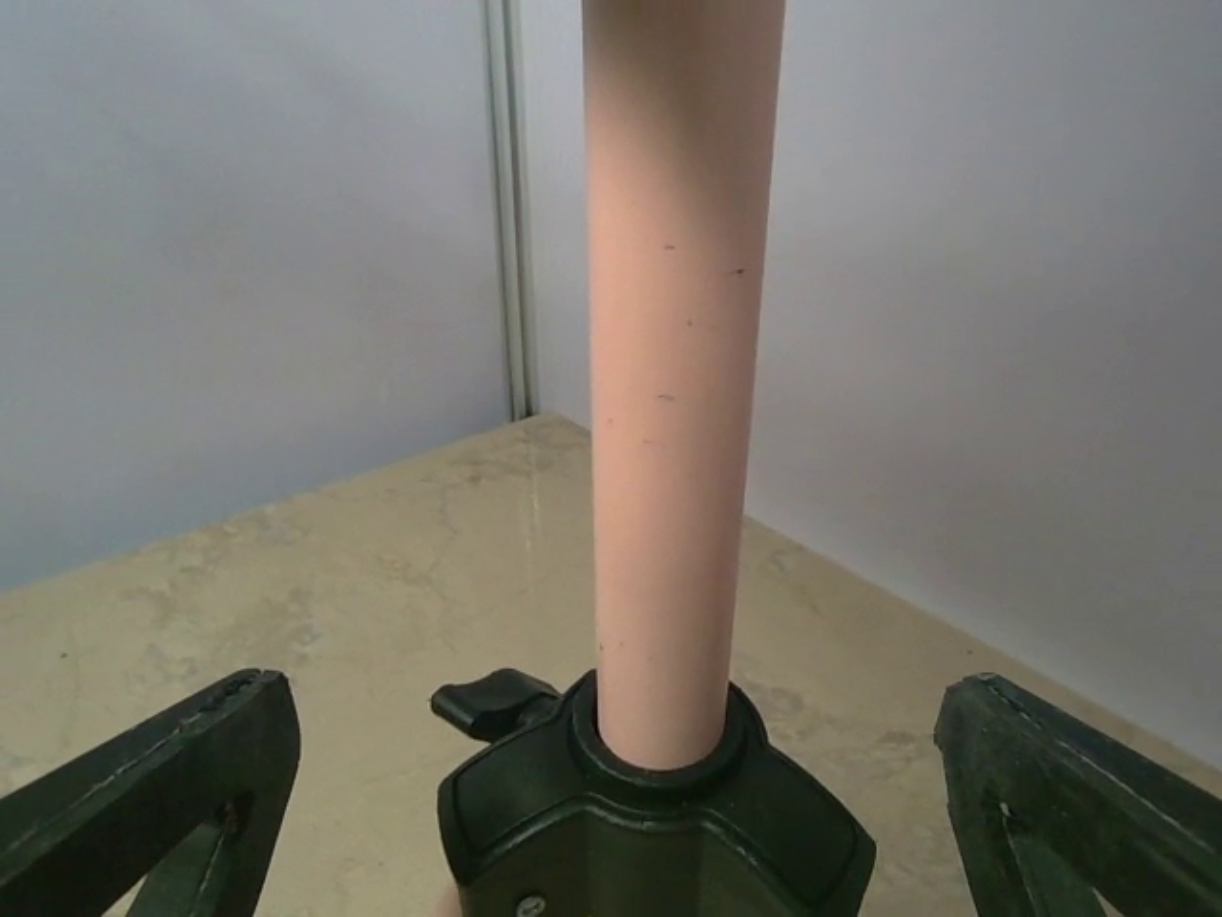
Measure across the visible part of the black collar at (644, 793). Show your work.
Physical size ≈ 5.7 cm
Endpoints: (438, 793), (831, 793)
Size in the image = 831 − 438 = 393 px
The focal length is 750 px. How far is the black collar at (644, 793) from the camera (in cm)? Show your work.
Depth = focal length × physical size / size in the image = 750 × 5.7 / 393 = 10.9 cm
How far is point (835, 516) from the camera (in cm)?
61.8
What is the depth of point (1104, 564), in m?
0.463
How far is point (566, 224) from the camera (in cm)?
76.8
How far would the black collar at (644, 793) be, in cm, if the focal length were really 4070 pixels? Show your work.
Depth = focal length × physical size / size in the image = 4070 × 5.7 / 393 = 59.0 cm
